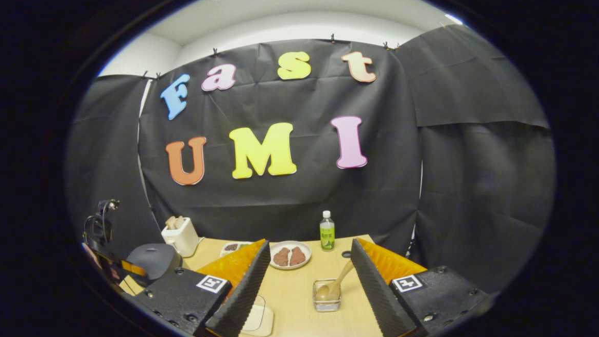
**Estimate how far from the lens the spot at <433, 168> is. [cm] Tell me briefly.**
69.3 centimeters, roughly.

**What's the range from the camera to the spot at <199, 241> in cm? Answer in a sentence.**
It's roughly 71.6 centimeters from the lens.

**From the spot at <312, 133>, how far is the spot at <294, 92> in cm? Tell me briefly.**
Around 28.9 centimeters, point to point.

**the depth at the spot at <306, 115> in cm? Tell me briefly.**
84.4 centimeters or so.

